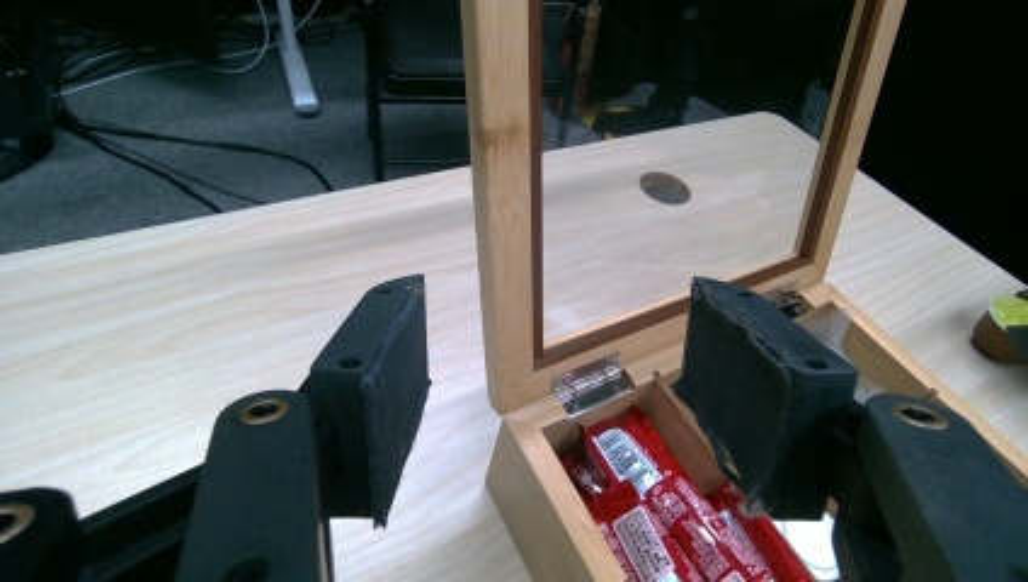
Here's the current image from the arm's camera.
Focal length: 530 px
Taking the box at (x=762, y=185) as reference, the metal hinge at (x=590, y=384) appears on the left side in the photo.
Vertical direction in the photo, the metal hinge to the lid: up.
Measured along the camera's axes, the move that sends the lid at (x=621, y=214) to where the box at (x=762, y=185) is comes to 83mm right, 22mm up and 44mm forward.
